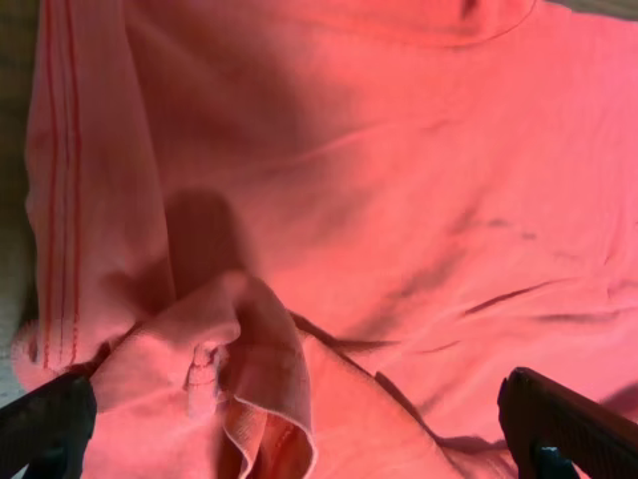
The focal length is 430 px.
Estimate the distance from the camera to the spot at pixel column 408, row 55. A rough figure will do. 20 centimeters
Estimate the distance from the camera to the spot at pixel column 566, row 124. A rough figure will do. 26 centimeters
Estimate the distance from the camera to the spot at pixel column 247, row 196. A rough figure will do. 17 centimeters
Estimate the distance from the camera to the spot at pixel column 35, row 402. A rough figure will do. 7 centimeters
Estimate the distance from the camera to the spot at pixel column 254, row 225. A rough figure will do. 17 centimeters
Estimate the distance from the camera to the spot at pixel column 564, row 252. A rough figure will do. 26 centimeters
